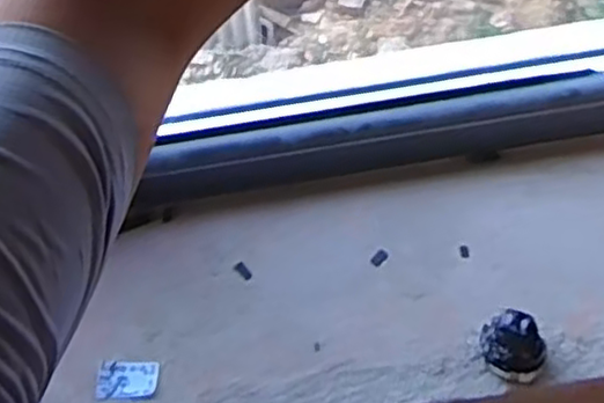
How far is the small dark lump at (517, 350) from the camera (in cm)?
61.5
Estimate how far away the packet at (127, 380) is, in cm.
64.7
